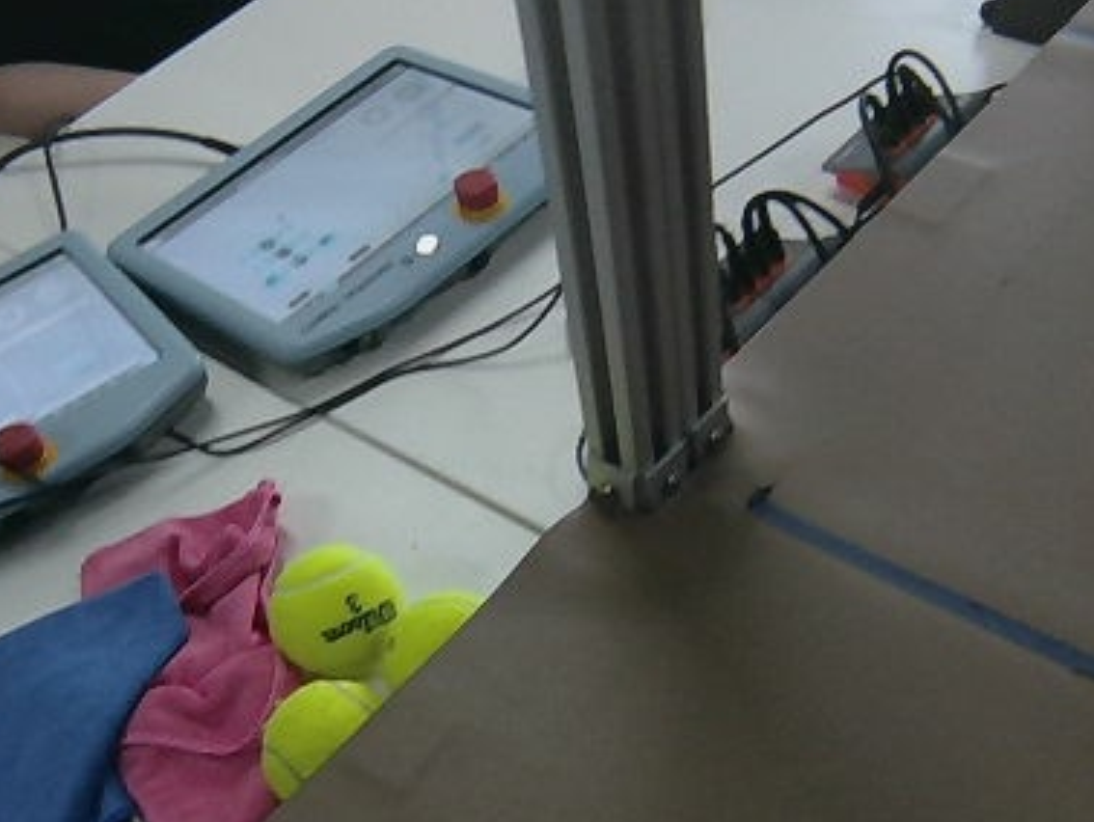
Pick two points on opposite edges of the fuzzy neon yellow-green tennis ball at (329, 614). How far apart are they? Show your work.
Real size: about 6.5 cm
Edge pixels: (309, 669), (355, 548)
Size in pixels = sqrt((355 - 309)^2 + (669 - 548)^2) = 129 px
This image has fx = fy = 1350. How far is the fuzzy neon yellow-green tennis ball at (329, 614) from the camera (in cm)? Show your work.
Distance = focal length * real size / size in pixels = 1350 * 6.5 / 129 = 68.0 cm
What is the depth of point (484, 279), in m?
0.877
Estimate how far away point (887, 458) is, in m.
0.582
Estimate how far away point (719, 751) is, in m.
0.506
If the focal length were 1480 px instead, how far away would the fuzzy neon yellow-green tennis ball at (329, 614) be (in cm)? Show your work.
Distance = focal length * real size / size in pixels = 1480 * 6.5 / 129 = 74.6 cm
